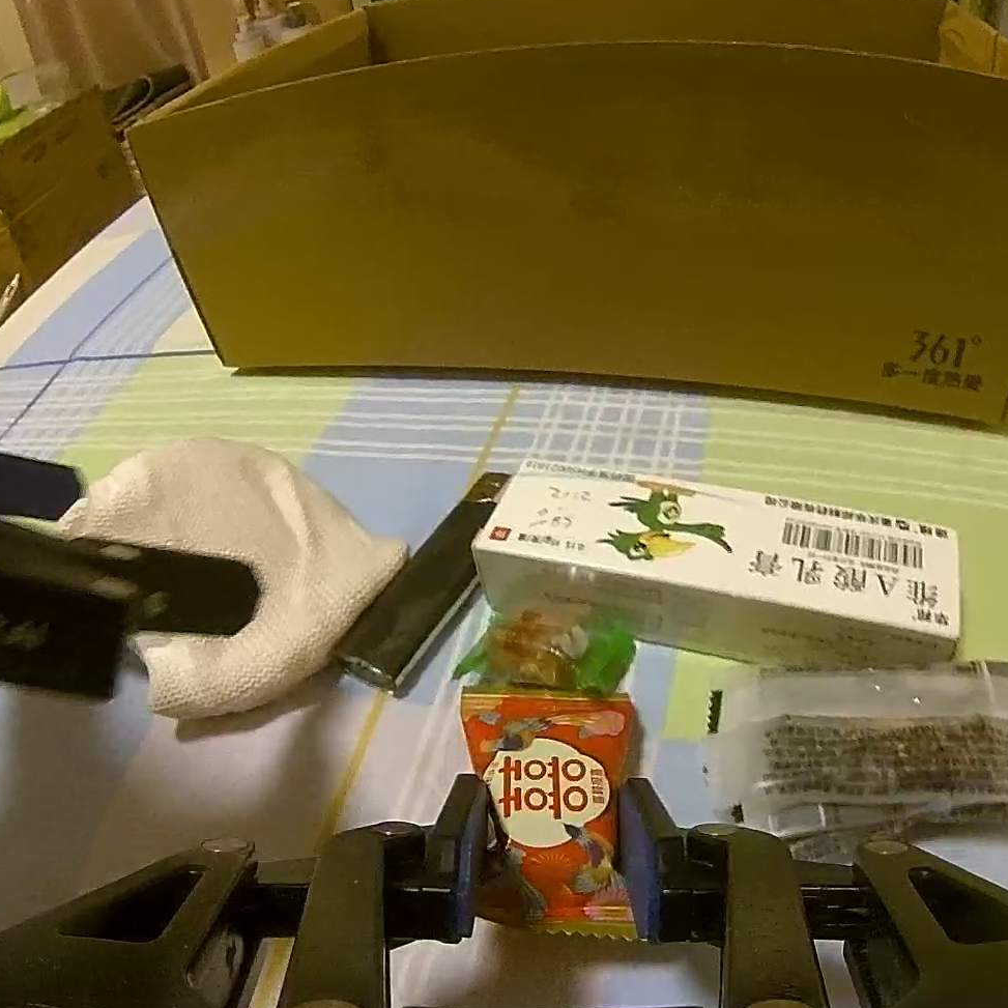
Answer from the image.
How wide should I open the fingers to get around the white carton?
0.044 metres.

